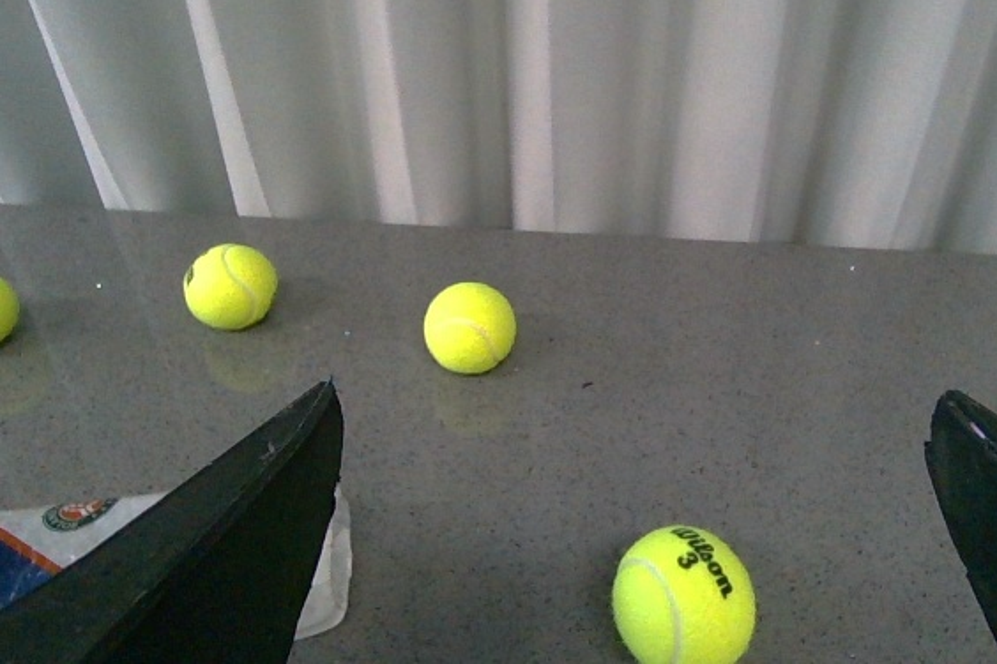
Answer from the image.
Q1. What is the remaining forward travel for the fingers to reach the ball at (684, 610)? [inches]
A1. roughly 4.5 inches

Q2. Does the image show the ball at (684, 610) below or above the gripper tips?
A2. below

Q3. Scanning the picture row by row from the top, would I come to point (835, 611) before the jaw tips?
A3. no

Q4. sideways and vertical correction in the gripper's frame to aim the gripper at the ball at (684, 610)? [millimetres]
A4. 45 millimetres right, then 228 millimetres down

